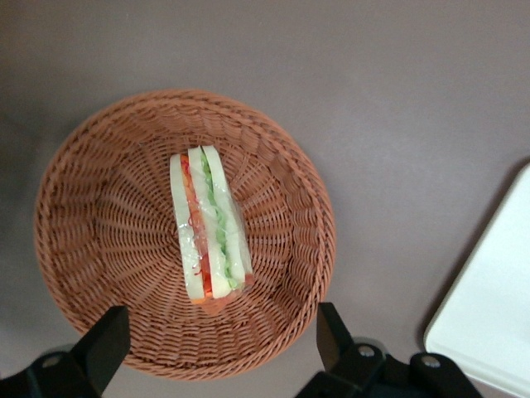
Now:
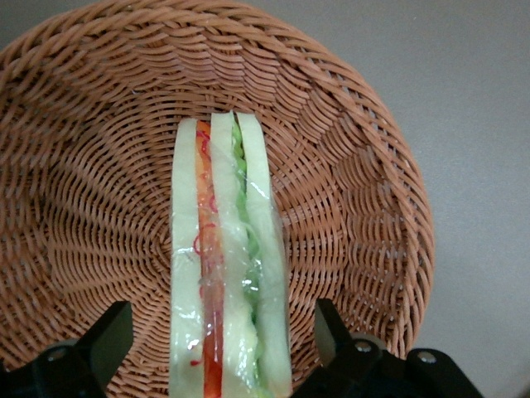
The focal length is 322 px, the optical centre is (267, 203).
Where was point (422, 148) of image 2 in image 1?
[326, 144]
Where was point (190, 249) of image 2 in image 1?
[187, 224]
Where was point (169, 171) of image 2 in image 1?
[169, 188]
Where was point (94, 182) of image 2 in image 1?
[124, 204]
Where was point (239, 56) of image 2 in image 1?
[197, 114]
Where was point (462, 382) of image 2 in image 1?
on the gripper
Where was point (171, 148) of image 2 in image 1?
[168, 174]
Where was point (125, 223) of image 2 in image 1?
[148, 226]
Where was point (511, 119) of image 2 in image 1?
[377, 116]
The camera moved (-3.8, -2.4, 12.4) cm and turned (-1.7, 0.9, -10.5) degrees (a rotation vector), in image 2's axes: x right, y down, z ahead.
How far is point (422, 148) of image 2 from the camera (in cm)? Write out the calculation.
Match in image 1: (326, 144)
Lens distortion: small
With the camera's turn undone = (326, 144) rotated by (1.7, -0.9, 10.5) degrees = (332, 146)
Shift in x = 332 − 422 = -90 px
Pixels from centre = 332 − 267 = 65 px
Depth = (focal length × move right − pixels from centre × move ahead) / shift = (322 × (-3.8) − 65 × 12.4) / (-90) = (-1223.6 − 806) / (-90) = -2029.6 / (-90) = 22.6 cm
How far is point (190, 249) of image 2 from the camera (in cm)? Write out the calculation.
Match in image 1: (187, 224)
Lens distortion: small
With the camera's turn undone = (187, 224) rotated by (1.7, -0.9, 10.5) degrees = (180, 199)
Shift in y = 199 − 249 = -50 px
Pixels from centre = 199 − 203 = -4 px
Depth = (focal length × move down − pixels from centre × move ahead) / shift = (322 × (-2.4) − (-4) × 12.4) / (-50) = (-772.8 − (-49.6)) / (-50) = -723.2 / (-50) = 14.5 cm
